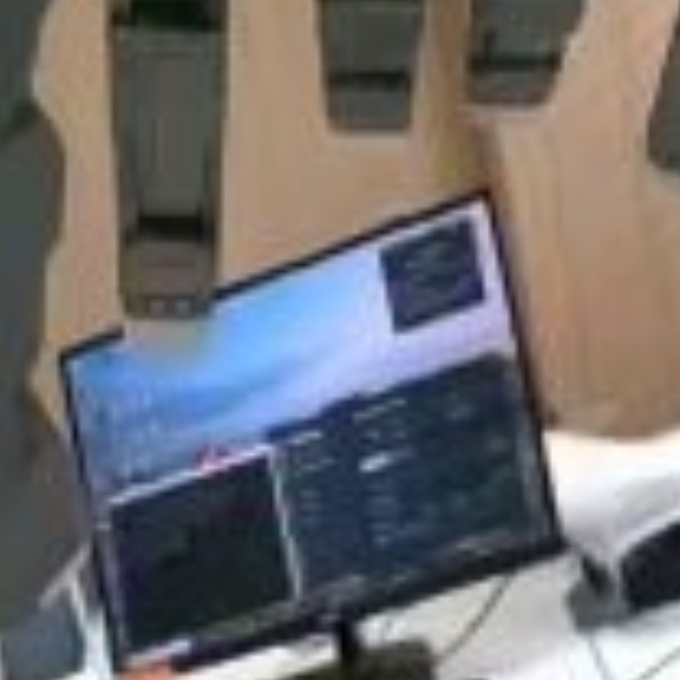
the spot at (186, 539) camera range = 105.0 cm
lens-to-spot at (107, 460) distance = 107.2 cm
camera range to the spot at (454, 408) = 102.0 cm
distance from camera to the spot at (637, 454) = 108.9 cm
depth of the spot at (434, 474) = 101.7 cm
